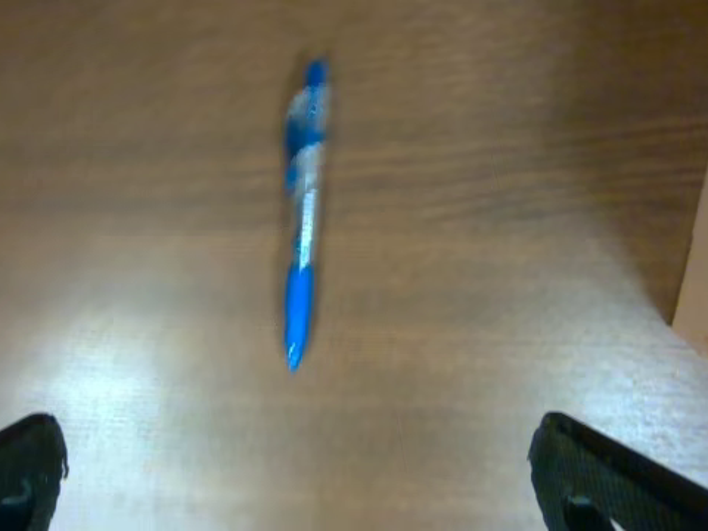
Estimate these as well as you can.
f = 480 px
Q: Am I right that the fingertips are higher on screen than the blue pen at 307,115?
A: No.
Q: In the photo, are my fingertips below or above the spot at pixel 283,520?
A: Above.
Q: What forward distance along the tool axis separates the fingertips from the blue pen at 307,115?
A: 0.137 m.
